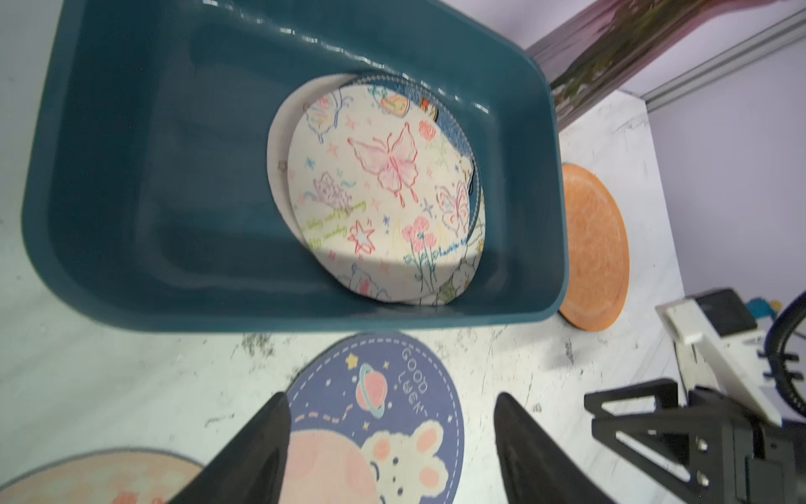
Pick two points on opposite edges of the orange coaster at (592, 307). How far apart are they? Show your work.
Real size: about 21.0 cm
Edge pixels: (593, 331), (597, 178)
Size in pixels = sqrt((597 - 593)^2 + (331 - 178)^2) = 153 px
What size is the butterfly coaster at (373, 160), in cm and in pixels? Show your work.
Real size: about 18.0 cm
Edge pixels: (364, 85), (391, 301)
Size in pixels = sqrt((391 - 364)^2 + (301 - 85)^2) = 218 px
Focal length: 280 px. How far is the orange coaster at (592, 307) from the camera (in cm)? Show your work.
Depth = focal length * real size / size in pixels = 280 * 21.0 / 153 = 38.4 cm
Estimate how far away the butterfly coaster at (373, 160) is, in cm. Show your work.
Depth = focal length * real size / size in pixels = 280 * 18.0 / 218 = 23.1 cm
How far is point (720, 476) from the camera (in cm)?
18.8
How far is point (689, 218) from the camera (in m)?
0.54
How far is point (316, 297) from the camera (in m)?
0.22
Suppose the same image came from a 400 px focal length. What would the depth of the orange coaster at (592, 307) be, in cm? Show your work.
Depth = focal length * real size / size in pixels = 400 * 21.0 / 153 = 54.9 cm
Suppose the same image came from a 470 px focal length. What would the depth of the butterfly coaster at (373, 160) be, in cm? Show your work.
Depth = focal length * real size / size in pixels = 470 * 18.0 / 218 = 38.8 cm
